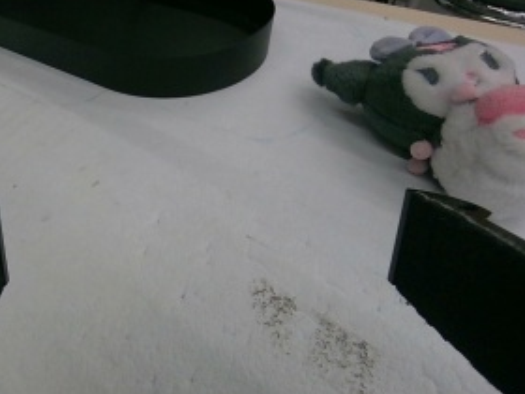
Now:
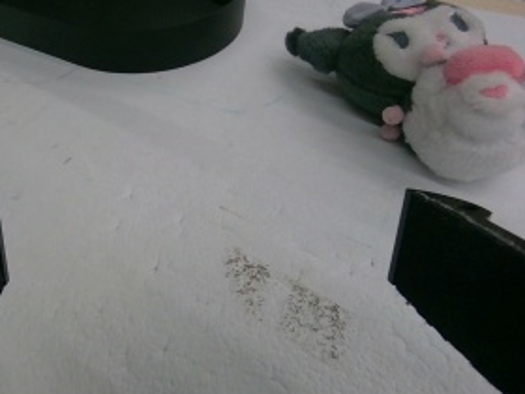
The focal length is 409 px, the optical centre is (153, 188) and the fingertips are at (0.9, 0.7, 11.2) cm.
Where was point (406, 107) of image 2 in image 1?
[435, 143]
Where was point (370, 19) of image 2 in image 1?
[398, 54]
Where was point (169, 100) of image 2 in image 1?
[196, 126]
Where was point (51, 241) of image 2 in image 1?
[79, 264]
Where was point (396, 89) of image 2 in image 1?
[425, 124]
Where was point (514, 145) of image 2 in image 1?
out of view
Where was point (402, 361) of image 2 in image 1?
out of view
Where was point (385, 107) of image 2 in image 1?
[413, 142]
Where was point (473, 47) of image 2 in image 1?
[505, 87]
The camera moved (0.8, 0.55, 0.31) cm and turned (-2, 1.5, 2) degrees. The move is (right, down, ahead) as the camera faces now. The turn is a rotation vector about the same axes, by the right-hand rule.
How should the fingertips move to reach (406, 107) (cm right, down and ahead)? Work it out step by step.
Same point in image 1: (435, 143)
Lens distortion: small
With the camera's turn undone = (435, 143) rotated by (2, -1.5, -2) degrees = (419, 120)
Shift in x = 419 - 406 = 13 px
Pixels from centre = 419 - 153 = 266 px
Depth = (focal length * move right - pixels from centre * move ahead) / shift = (409 * 0.8 - 266 * 0.31) / 13 = (327.2 - 82.46) / 13 = 244.74 / 13 = 18.8 cm
Right of the camera ~ 11.8 cm
Down from the camera ~ -3.8 cm
From the fingertips = (right, down, depth) - fingertips = (11.8, -3.8, 18.8) - (0.9, 0.7, 11.2) = (10.9, -4.5, 7.6) cm
Would closing now pinch that exact spot? no
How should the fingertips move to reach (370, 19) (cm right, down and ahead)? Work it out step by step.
Same point in image 1: (398, 54)
Lens distortion: small
With the camera's turn undone = (398, 54) rotated by (2, -1.5, -2) degrees = (382, 32)
Shift in y = 32 - 19 = 13 px
Pixels from centre = 32 - 188 = -156 px
Depth = (focal length * move down - pixels from centre * move ahead) / shift = (409 * 0.55 - (-156) * 0.31) / 13 = (224.95 - (-48.36)) / 13 = 273.31 / 13 = 21.0 cm
Right of the camera ~ 11.3 cm
Down from the camera ~ -8.8 cm
From the fingertips = (right, down, depth) - fingertips = (11.3, -8.8, 21.0) - (0.9, 0.7, 11.2) = (10.4, -9.5, 9.8) cm
Would closing now pinch that exact spot? no
